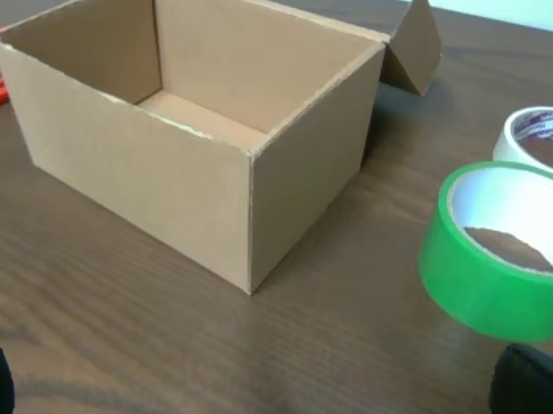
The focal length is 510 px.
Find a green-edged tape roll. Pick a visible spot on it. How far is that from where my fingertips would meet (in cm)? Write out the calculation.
Where the fingertips would meet: at (246, 386), depth ≈ 9.5 cm
Green-edged tape roll: at (511, 301), depth ≈ 24.6 cm
Forward = object depth - fingertip depth = 24.6 - 9.5 = 15.1 cm
Right of the fingertips ≈ 12.9 cm
Down from the fingertips ≈ 1.5 cm
Distance = √(forward² + right² + down²) = √(15.1² + 12.9² + 1.5²) = 19.9 cm
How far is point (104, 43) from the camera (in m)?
0.361
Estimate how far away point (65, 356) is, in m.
0.255
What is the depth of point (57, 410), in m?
0.235
